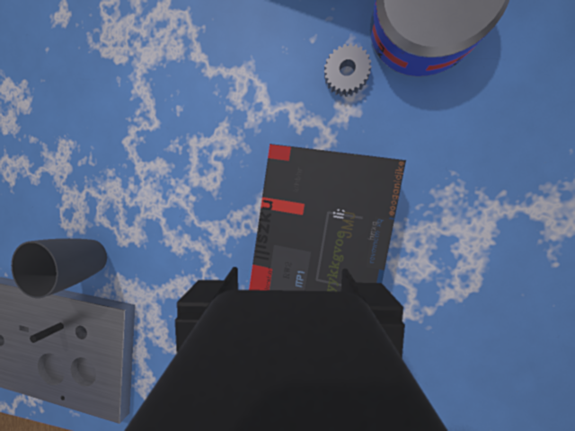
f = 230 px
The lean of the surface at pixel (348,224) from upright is 90 deg.
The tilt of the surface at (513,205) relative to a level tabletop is 0 deg.
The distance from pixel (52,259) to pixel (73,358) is 0.114 m.
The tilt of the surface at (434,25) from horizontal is 0 deg.
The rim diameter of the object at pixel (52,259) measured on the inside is 0.049 m.
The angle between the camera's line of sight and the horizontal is 79 deg.
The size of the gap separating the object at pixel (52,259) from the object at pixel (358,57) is 0.279 m.
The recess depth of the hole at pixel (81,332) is 0.009 m.
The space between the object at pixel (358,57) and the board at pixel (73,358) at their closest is 0.295 m.
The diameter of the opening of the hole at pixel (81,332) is 0.016 m.
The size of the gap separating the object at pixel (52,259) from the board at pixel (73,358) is 0.024 m.
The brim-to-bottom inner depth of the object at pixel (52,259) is 0.050 m.
